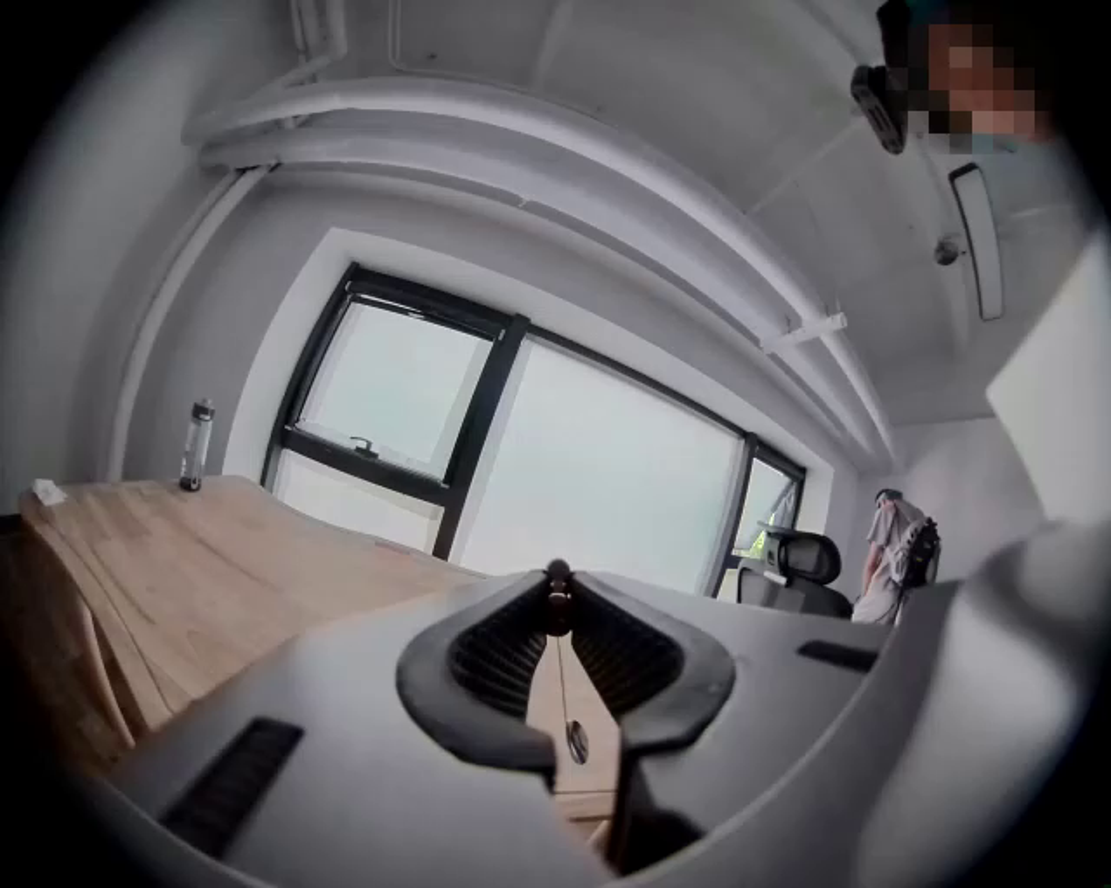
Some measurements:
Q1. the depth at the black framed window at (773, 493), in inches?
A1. 71.8

